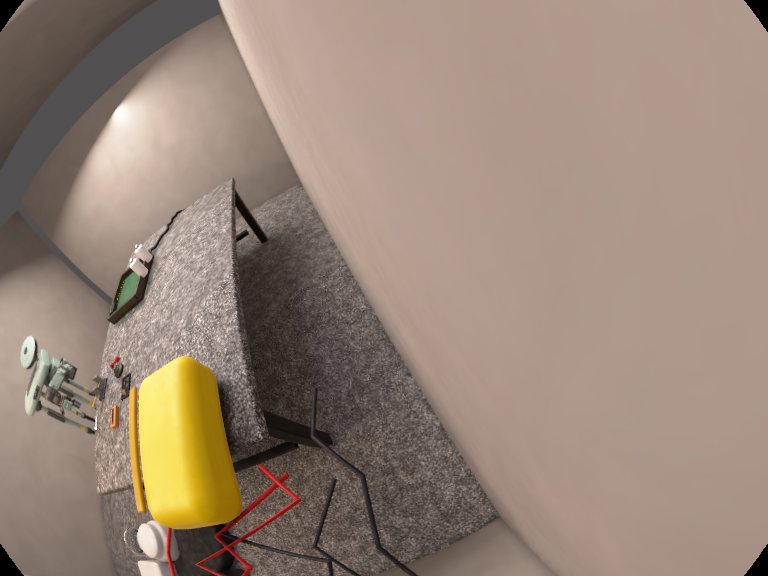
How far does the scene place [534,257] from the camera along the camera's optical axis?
3.45 inches

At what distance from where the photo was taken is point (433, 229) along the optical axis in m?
0.17

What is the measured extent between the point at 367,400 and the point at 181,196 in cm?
320.4

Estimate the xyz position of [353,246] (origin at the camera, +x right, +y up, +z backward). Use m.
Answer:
(-0.086, 0.116, -0.770)

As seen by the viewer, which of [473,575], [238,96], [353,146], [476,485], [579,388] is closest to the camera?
[579,388]

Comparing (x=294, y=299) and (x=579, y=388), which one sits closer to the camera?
(x=579, y=388)

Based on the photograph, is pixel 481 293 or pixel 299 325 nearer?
pixel 481 293

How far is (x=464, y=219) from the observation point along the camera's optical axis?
0.12 m

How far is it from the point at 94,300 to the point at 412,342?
16.480 ft

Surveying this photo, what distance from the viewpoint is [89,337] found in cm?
231.2

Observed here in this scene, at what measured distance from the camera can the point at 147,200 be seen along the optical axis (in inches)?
95.81

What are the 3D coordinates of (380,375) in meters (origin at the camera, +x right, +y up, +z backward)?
(-0.021, -0.536, -1.646)

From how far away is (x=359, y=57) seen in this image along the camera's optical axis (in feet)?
0.38

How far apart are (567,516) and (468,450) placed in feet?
2.11

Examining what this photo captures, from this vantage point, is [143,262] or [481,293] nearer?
[481,293]

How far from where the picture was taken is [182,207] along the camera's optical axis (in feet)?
9.08

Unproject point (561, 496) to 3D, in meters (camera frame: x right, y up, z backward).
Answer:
(0.146, -0.172, -0.150)

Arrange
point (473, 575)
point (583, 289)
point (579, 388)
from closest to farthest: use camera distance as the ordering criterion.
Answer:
point (583, 289), point (579, 388), point (473, 575)

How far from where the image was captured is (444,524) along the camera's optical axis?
1.04 meters

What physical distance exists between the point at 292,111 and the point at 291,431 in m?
1.18

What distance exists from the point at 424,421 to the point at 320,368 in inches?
30.04

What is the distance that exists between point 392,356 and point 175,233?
2090 millimetres

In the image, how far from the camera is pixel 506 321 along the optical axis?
0.13 m
